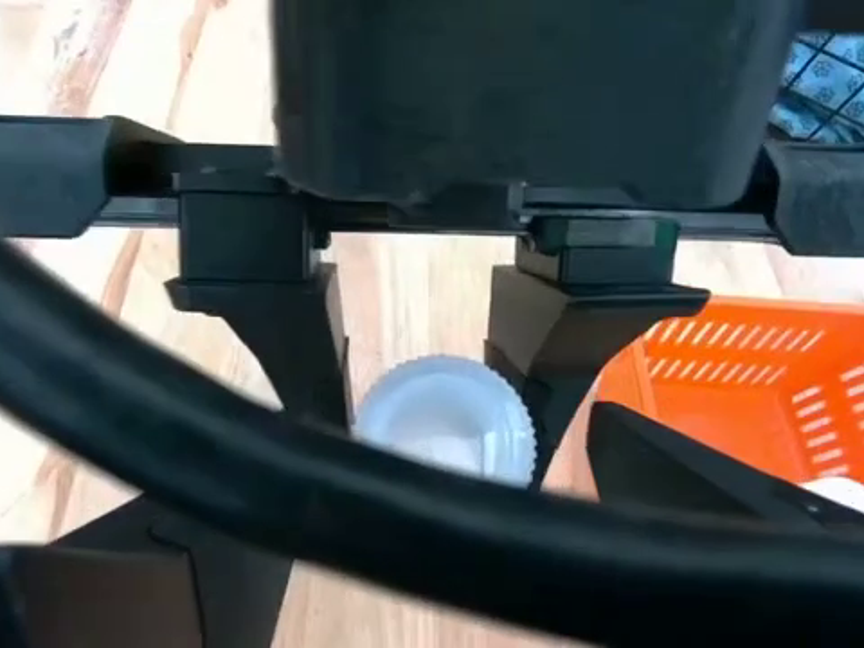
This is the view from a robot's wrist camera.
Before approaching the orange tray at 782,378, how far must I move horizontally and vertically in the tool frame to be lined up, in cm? 16.5 right, 5.7 down
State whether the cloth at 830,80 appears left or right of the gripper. right
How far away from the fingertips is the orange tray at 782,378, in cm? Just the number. 22.3
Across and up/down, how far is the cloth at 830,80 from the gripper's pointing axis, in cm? 23.4 right, 7.2 up
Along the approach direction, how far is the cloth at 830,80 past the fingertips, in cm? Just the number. 25.4
